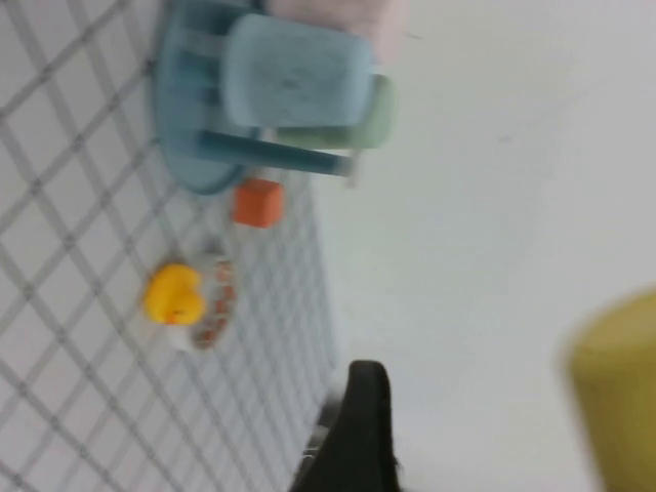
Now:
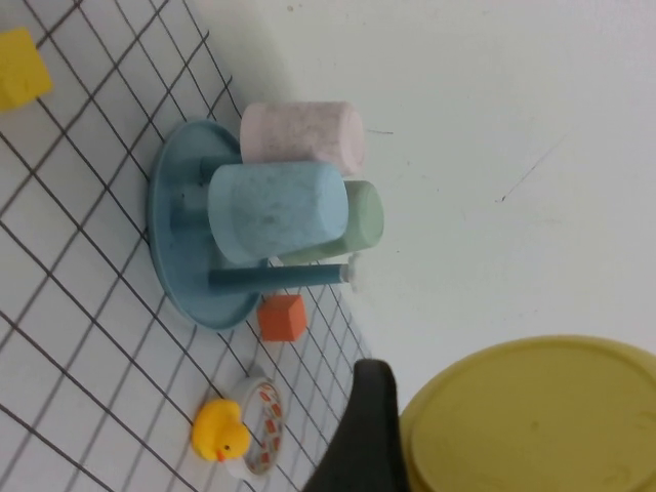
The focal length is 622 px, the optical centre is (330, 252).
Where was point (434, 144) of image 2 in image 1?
[456, 65]
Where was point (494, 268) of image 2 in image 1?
[474, 210]
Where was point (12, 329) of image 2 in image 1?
out of view
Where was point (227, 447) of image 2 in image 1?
[177, 312]
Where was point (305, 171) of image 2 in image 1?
[340, 42]
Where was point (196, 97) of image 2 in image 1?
out of view
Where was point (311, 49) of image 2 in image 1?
out of view
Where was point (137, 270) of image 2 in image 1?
[135, 103]
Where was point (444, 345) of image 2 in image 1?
[399, 275]
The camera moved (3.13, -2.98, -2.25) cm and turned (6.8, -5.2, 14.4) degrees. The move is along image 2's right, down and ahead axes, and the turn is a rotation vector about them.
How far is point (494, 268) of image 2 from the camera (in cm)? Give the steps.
In image 1: (474, 210)
Lens distortion: small
Corrected for the turn = (474, 210) rotated by (-6.8, 5.2, -14.4) degrees = (527, 241)
Shift in x = 527 - 494 = 33 px
Pixels from centre = 527 - 330 = 197 px
Depth = (focal length * move right - pixels from centre * move ahead) / shift = (622 * 3.13 - 197 * (-2.25)) / 33 = (1946.86 - (-443.25)) / 33 = 2390.11 / 33 = 72.4 cm
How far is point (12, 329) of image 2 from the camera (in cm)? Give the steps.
In image 1: out of view, so can't triangulate
Depth by eye ≈ 33.5 cm
